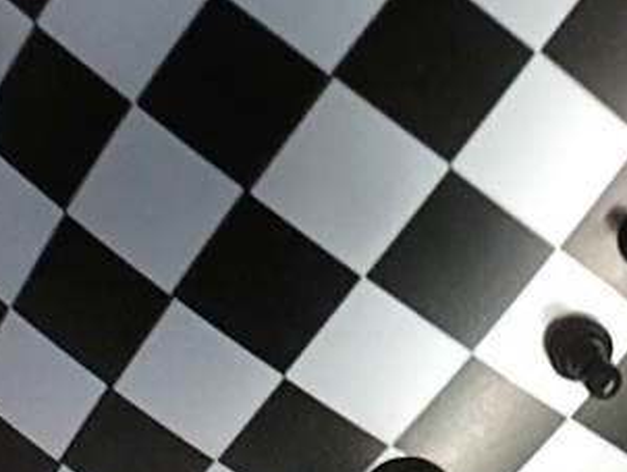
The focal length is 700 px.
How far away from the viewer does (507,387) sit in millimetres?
161

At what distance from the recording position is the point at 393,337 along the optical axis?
0.526ft

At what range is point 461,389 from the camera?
162 millimetres

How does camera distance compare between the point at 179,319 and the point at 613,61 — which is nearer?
the point at 613,61

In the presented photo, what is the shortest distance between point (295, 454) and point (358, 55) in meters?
0.097

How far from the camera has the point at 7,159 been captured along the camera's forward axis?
0.521ft

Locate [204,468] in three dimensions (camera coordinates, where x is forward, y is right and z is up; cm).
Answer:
(17.4, -2.9, -6.0)

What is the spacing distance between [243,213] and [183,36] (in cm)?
4.1

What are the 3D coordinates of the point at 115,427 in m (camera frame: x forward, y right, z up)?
(0.174, -0.052, -0.050)

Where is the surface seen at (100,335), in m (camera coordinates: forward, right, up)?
(0.168, -0.053, -0.025)

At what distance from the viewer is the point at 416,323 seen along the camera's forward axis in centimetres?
15.9

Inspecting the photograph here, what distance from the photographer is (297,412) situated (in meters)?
0.167

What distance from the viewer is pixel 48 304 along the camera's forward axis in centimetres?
16.7

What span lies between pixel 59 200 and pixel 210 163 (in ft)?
0.129

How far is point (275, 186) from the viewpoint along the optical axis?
0.506 ft

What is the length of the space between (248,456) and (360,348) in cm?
4.2

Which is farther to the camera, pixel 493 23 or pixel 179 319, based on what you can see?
pixel 179 319

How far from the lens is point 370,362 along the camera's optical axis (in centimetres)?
16.2

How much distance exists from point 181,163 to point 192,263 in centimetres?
2.3

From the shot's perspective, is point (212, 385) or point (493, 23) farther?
point (212, 385)

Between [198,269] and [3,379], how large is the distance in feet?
0.218
